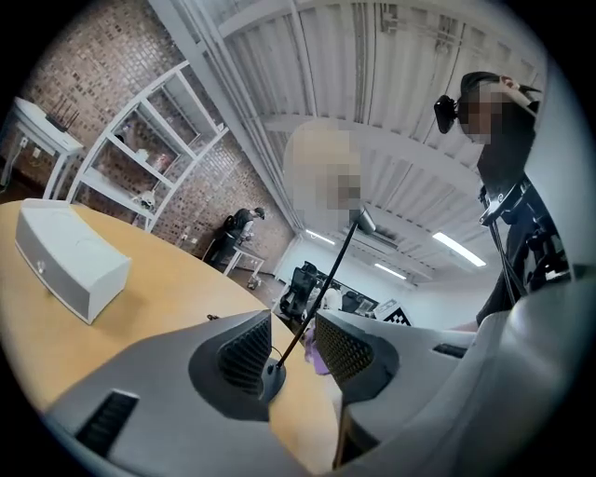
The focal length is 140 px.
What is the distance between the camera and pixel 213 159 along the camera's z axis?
6.514 ft

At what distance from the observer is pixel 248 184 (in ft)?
9.53

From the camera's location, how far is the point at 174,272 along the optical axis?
430mm

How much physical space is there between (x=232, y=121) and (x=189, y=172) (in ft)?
3.69

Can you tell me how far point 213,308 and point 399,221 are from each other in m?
3.39

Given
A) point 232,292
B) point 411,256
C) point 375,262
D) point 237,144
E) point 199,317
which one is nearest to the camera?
point 199,317

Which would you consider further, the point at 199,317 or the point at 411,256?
the point at 411,256

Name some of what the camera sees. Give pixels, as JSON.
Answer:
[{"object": "stem", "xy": [332, 270]}]

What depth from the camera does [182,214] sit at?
190.9 centimetres

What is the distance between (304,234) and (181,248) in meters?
3.68

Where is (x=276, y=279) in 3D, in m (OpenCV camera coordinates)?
(-0.714, 1.543, 4.823)

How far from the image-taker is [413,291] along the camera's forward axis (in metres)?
3.73

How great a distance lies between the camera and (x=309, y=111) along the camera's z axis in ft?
5.42

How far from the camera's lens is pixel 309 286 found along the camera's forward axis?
1.84 meters

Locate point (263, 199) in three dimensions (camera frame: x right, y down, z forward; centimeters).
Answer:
(-86.2, -93.6, 353.2)

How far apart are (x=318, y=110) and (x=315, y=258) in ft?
13.24

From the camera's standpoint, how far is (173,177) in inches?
61.25

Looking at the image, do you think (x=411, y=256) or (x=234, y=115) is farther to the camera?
(x=411, y=256)
